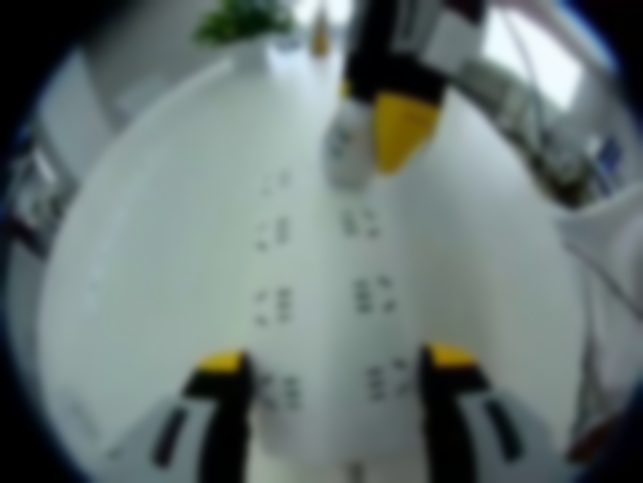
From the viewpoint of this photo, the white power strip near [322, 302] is 99 mm away.
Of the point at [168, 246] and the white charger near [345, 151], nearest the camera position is the white charger near [345, 151].
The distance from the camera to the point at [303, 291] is 102 mm.
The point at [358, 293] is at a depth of 102 mm.
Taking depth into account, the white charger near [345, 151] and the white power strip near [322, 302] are 84 mm apart.
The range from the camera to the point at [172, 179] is 202 mm.
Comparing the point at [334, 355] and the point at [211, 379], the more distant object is the point at [334, 355].
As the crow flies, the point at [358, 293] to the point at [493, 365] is 122 mm.
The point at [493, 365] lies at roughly 103 mm from the camera.
